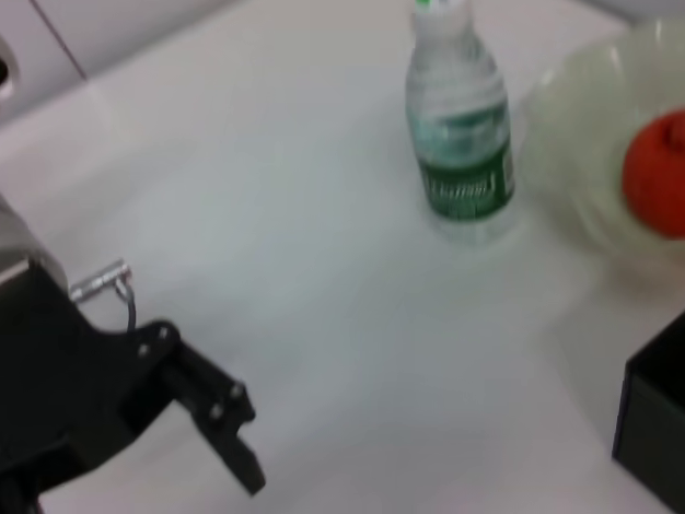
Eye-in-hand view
Compute the depth of the bottle at (461, 137) in camera coordinates. In cm, please. No need to be exact.
=> Its depth is about 38 centimetres.
Who is nearer to the camera, the surface at (225, 22) or the surface at (369, 250)?
=> The surface at (369, 250) is closest.
Tell me how far into the scene the surface at (339, 76) sits, measured from the camera. In cm, please. No need to be exact.
=> Close to 62 centimetres.
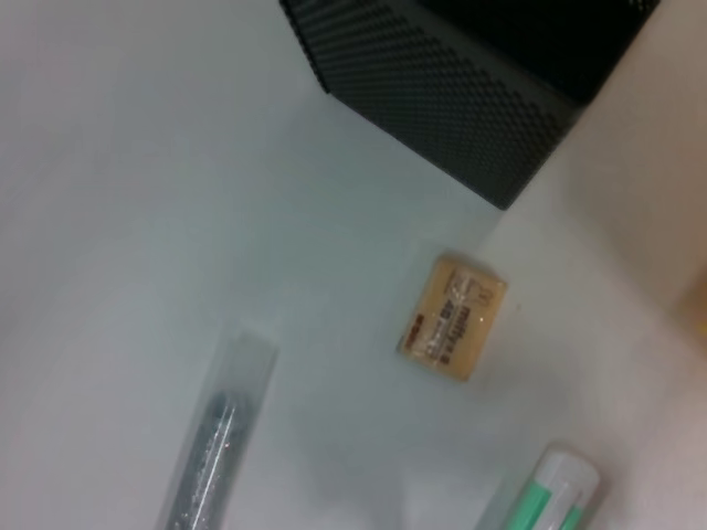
Compute the depth of the surface at (494, 358) in camera coordinates. In cm, please. No need to be exact.
=> Its depth is about 20 centimetres.
Tell me how far into the scene the eraser at (453, 316) sits, measured from the camera. In cm, please. No need to be exact.
=> Close to 19 centimetres.
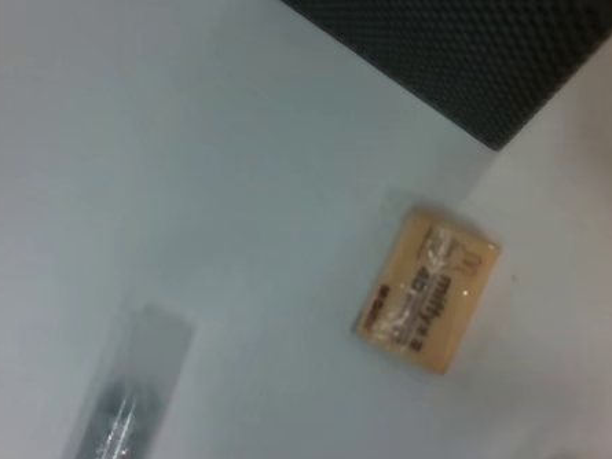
Compute the depth of the surface at (593, 386) in camera coordinates. In cm, please. No need to be exact.
=> Its depth is about 19 centimetres.
Tell me how far into the scene the surface at (405, 187) sits, measured from the camera. In cm, please. No need to be exact.
=> Close to 20 centimetres.
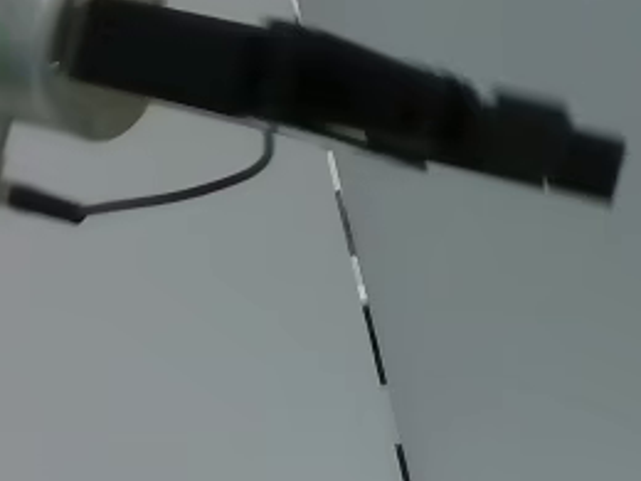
Compute the depth of the surface at (156, 279) in camera coordinates. In cm, please. No need to be exact.
=> Its depth is about 92 centimetres.
Tell me how far into the scene the surface at (555, 366) sits, measured from the camera. In cm, please. No need to be exact.
=> Close to 83 centimetres.
